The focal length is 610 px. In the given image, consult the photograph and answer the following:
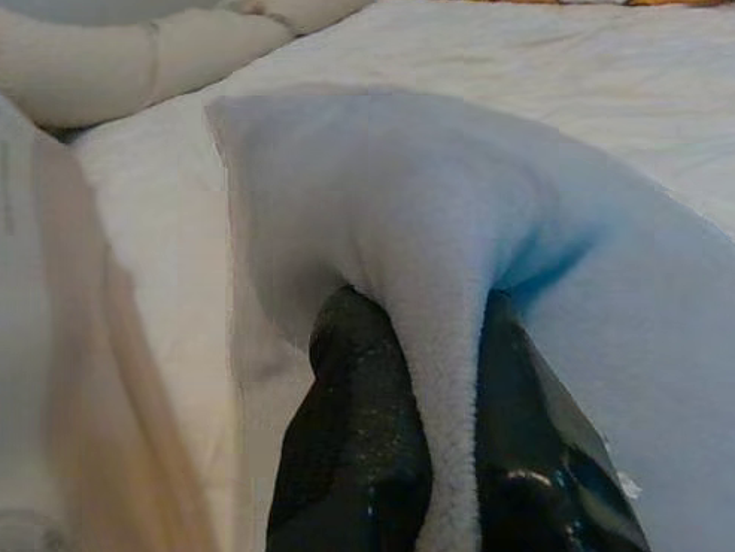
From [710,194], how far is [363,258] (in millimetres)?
455

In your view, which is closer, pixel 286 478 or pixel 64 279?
pixel 286 478

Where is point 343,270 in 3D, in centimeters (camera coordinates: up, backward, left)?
(0.1, -9.2, 0.4)

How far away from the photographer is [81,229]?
25.16 inches

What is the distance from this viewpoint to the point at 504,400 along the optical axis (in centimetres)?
6.3

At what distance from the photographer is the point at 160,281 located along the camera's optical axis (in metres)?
0.56

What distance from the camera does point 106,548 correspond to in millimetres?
291

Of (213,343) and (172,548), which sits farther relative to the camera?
(213,343)

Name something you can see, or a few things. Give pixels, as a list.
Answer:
- grey pillow [635,337]

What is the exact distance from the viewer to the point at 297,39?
108.4cm

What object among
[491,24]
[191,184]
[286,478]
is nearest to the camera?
[286,478]

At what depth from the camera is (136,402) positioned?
0.43 m

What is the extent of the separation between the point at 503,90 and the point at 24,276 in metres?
0.53

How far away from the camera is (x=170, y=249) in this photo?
602 mm

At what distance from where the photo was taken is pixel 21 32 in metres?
0.88

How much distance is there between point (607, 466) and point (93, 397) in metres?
0.40

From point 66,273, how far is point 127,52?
545mm

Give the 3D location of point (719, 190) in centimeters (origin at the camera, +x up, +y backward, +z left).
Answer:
(6.5, -45.7, -26.4)
